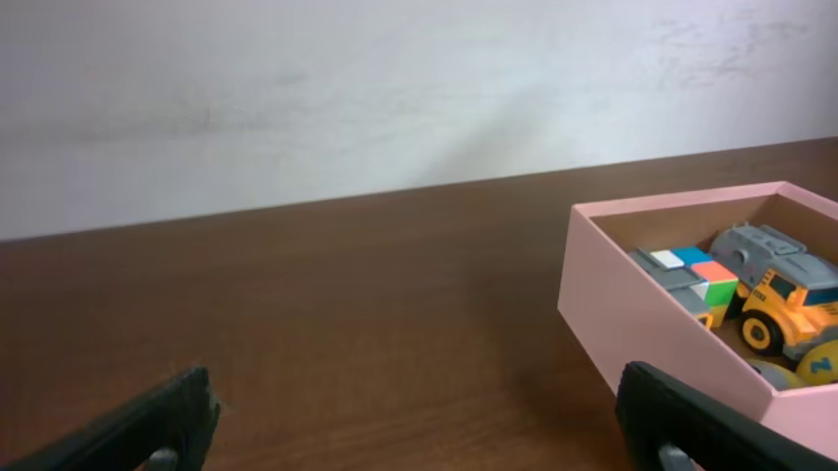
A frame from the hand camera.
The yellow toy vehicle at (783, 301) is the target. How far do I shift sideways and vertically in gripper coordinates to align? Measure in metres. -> right 0.261 m / down 0.102 m
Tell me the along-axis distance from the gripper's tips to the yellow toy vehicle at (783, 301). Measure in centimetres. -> 18.0 cm
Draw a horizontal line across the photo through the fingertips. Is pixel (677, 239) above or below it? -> above
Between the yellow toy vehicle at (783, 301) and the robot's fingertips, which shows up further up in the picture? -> the yellow toy vehicle at (783, 301)
